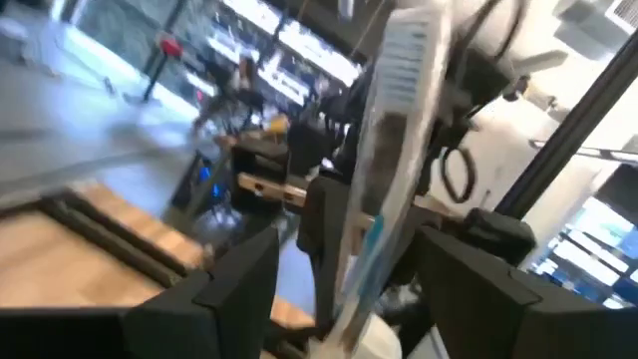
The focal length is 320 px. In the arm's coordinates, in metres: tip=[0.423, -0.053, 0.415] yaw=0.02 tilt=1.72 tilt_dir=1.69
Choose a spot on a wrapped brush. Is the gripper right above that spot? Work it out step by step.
Wrapped brush: at (394, 160)
Spot straight below the gripper: (350, 238)
Error right in the picture ≈ -0.004 m
Error up in the picture ≈ -0.005 m, ignoring height (the point only appears above the landing spot because of the viewpoint)
Picture right, in the arm's axes = (cos(yaw), sin(yaw)) = (cos(0.02), sin(0.02)) = (1.000, 0.020)
Picture up, in the arm's axes = (-sin(yaw), cos(yaw)) = (-0.020, 1.000)
Move = error right × picture right + error up × picture up = -0.004 × (1.000, 0.020) + (-0.005) × (-0.020, 1.000) = (-0.004, -0.005) m
New position = tip + move = (0.423, -0.053) + (-0.004, -0.005) = (0.419, -0.058) m
Distance to move = √((-0.004)² + (-0.005)²) = 0.006 m
Lined up (within 0.02 m)? 0.006 < 0.02, so yes
